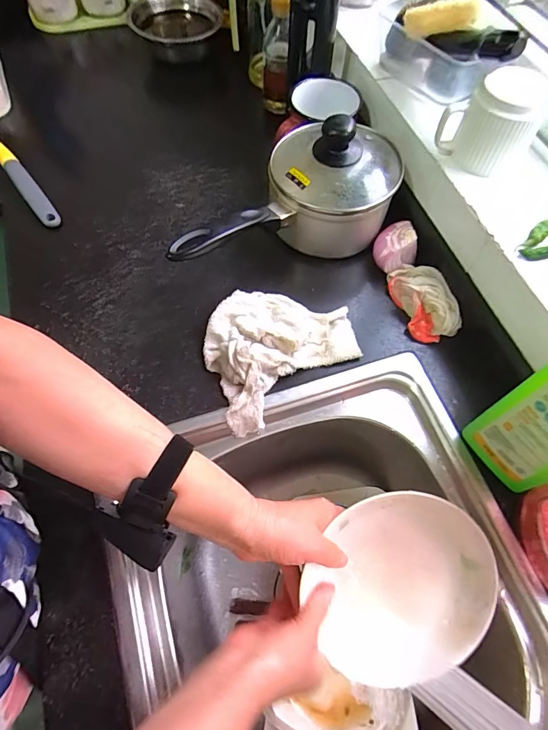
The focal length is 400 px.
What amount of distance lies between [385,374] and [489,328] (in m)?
0.135

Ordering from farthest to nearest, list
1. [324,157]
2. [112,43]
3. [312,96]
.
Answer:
1. [112,43]
2. [312,96]
3. [324,157]

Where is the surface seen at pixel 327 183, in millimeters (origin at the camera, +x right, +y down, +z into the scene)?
(64, -211, 488)

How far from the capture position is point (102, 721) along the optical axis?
1.030 ft

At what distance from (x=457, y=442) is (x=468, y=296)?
7.09 inches

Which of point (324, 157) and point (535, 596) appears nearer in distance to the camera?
point (535, 596)

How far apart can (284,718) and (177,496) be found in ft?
0.926

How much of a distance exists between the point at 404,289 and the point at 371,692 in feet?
1.421

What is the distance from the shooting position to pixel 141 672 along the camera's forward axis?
0.330 metres

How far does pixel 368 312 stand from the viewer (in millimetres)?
522

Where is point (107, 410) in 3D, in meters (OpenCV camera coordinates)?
(-0.124, 0.036, 0.303)

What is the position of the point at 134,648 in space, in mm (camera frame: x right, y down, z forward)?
(-123, 250, 339)

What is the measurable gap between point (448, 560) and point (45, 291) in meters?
0.569

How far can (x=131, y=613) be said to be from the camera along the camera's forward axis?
352 millimetres

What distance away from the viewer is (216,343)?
0.473 metres

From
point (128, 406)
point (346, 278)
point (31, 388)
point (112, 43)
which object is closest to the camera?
point (31, 388)

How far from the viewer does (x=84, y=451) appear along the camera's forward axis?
0.292 m

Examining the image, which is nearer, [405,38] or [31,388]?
[31,388]

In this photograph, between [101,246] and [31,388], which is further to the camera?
[101,246]

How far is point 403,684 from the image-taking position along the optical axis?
1.155ft

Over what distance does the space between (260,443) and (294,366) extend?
99 mm

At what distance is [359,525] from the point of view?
38.0 centimetres

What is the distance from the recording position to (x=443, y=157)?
50.1 cm
